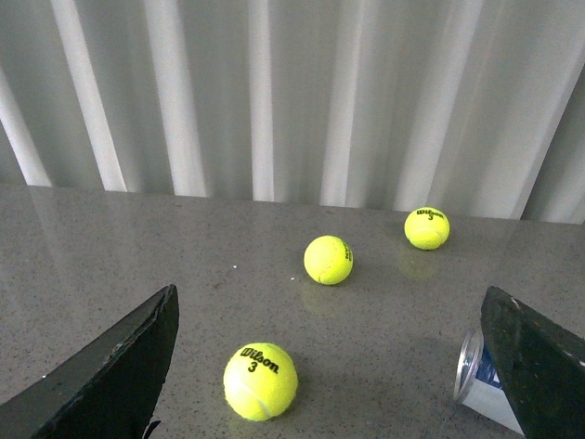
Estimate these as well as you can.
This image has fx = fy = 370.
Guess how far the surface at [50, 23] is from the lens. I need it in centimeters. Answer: 58.7 centimeters
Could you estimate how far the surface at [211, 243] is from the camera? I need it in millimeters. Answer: 595 millimeters
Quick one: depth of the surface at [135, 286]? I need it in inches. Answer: 19.7 inches
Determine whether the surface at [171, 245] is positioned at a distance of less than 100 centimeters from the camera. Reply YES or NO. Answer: YES
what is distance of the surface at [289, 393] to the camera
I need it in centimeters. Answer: 33.2 centimeters
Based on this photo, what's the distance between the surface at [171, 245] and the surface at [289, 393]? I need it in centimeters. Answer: 33.7 centimeters
